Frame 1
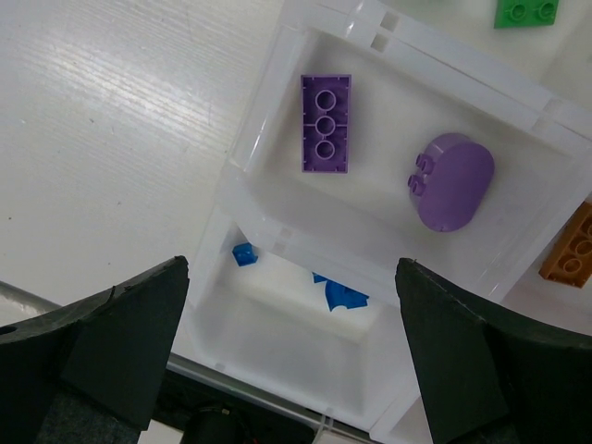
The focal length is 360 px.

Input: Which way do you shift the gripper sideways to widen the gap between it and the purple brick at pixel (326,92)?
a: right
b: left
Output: b
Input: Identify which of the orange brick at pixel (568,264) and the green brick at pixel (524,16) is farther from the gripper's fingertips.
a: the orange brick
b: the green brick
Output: a
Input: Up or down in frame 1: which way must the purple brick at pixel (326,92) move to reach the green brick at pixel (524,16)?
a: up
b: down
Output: a
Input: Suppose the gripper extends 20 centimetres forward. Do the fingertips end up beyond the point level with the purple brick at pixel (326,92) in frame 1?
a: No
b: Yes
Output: b
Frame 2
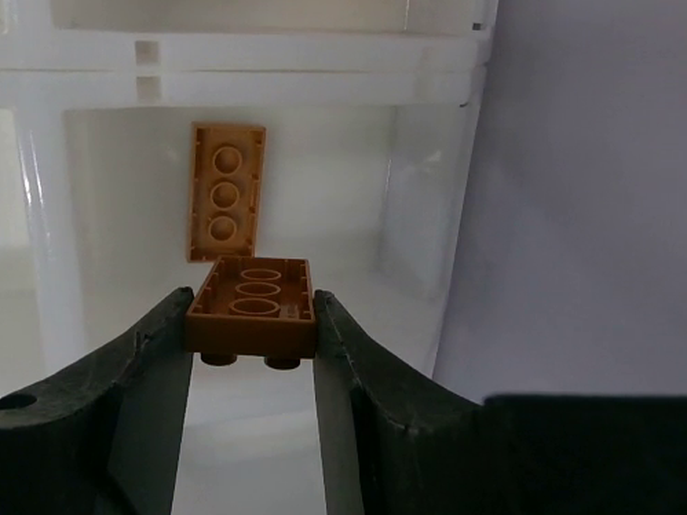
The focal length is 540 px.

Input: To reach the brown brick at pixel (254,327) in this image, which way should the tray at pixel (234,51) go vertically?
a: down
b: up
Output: a
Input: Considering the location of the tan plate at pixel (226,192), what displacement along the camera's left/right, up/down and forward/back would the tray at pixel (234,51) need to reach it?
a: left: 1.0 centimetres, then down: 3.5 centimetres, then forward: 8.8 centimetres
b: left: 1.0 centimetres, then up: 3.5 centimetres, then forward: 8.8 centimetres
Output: a
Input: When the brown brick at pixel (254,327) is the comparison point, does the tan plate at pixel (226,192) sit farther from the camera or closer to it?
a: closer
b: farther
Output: b
